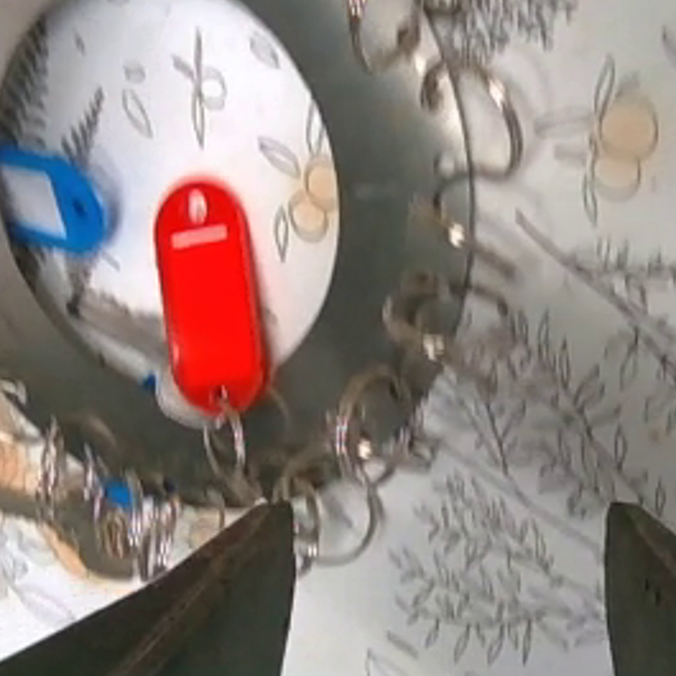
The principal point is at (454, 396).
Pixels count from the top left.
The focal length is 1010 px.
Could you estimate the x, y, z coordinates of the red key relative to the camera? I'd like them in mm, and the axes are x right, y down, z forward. (-52, -34, 206)
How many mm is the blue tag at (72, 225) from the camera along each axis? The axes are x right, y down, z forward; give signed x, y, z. (-84, -38, 220)
